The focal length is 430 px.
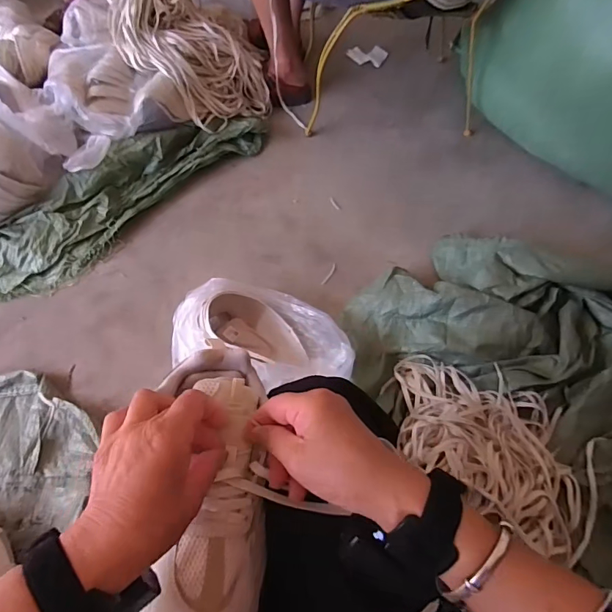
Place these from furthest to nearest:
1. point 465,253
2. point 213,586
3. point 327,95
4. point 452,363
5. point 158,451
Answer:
point 327,95 → point 465,253 → point 452,363 → point 213,586 → point 158,451

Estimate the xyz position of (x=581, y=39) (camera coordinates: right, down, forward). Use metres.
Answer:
(0.572, -0.556, 0.957)

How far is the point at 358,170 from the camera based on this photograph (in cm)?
121.6

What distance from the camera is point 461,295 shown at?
0.858 m

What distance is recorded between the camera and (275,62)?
4.008ft

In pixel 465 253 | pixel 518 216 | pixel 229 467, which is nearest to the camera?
pixel 229 467

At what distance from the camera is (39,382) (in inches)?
31.67

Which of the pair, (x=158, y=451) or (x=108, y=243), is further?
(x=108, y=243)

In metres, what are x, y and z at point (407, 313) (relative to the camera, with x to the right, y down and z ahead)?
(0.203, 0.016, 0.890)

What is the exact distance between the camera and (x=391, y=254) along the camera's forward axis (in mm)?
1036

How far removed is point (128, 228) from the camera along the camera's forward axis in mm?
1024

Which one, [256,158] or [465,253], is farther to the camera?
[256,158]

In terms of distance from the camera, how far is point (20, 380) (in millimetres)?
814

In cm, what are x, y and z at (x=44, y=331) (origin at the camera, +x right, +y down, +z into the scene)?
(-56.8, 5.6, 90.5)

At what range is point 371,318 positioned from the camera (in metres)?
0.926

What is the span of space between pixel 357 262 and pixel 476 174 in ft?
1.555

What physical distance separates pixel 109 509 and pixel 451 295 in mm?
740

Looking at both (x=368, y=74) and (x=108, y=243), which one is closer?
(x=108, y=243)

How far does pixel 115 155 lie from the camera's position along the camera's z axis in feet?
3.474

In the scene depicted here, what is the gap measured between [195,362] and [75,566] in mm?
199

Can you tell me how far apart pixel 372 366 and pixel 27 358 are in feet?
2.356

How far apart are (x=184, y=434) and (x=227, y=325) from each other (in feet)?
1.926

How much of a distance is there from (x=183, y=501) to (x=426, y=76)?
1517mm
